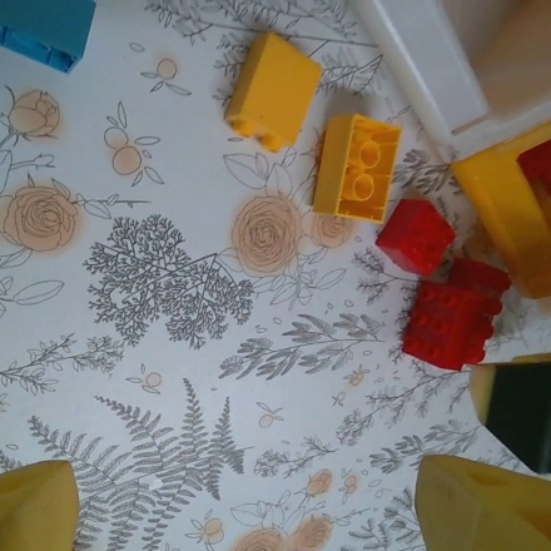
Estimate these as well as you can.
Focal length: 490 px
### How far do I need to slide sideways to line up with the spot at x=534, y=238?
Right by 16.9 centimetres.

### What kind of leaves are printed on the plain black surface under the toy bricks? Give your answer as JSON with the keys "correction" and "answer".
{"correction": "The surface is not plain black; it is white with a botanical pattern.", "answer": "fern-like fronds and other leafy sprigs"}

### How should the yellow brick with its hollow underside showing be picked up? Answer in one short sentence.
Grip it across two opposite outer sides and lift it straight up.

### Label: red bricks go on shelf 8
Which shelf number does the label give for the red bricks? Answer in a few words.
Shelf 8

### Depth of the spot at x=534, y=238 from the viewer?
Approx. 28.0 centimetres.

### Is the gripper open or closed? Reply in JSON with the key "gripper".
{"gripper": "open"}

